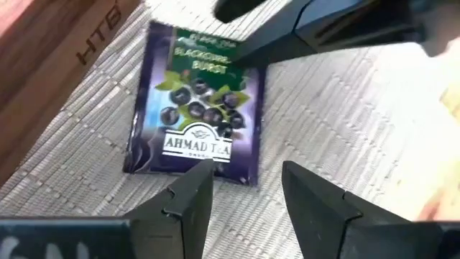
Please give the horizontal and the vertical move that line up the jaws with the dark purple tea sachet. 2.8 cm to the left, 2.1 cm up
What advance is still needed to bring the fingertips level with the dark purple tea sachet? 1.9 cm
